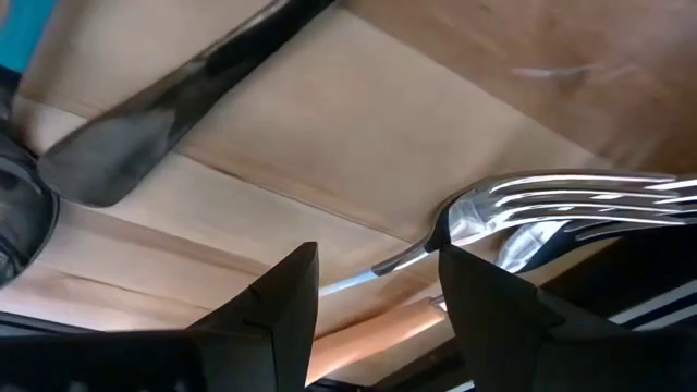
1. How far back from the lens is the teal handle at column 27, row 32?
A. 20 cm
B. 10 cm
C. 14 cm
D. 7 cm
D. 7 cm
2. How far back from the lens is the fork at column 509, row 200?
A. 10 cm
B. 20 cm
A. 10 cm
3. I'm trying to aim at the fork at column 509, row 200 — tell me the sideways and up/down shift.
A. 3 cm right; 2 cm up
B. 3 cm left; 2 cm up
A. 3 cm right; 2 cm up
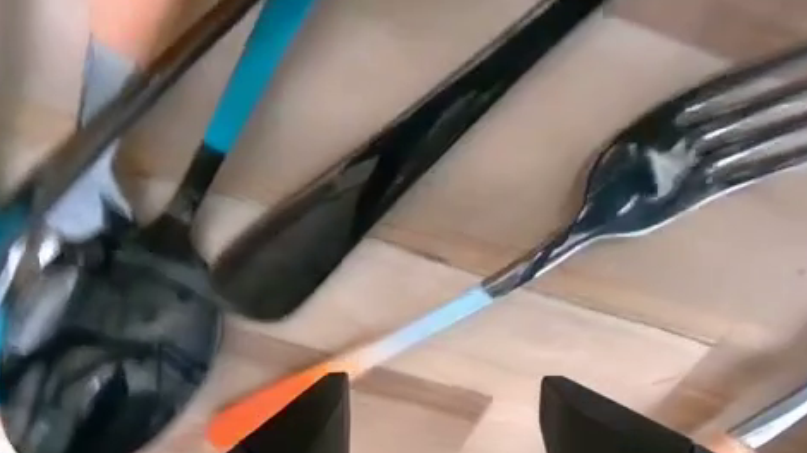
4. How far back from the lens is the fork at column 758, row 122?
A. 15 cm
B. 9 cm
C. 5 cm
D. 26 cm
B. 9 cm
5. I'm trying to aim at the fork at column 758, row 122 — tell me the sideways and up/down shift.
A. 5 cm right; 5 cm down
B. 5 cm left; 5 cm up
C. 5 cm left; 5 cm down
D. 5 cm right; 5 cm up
D. 5 cm right; 5 cm up
